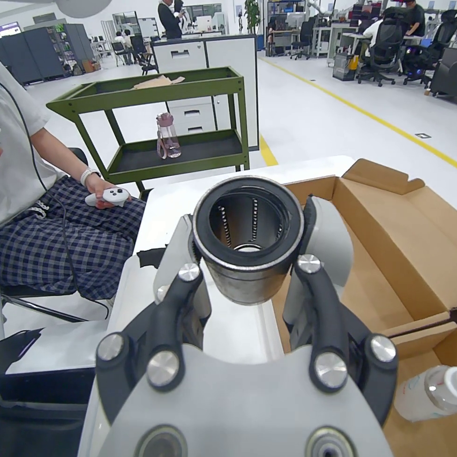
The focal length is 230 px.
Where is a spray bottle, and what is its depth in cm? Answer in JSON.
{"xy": [438, 392], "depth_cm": 17.4}
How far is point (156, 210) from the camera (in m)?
0.564
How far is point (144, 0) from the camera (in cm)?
482.0
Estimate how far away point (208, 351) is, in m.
0.316
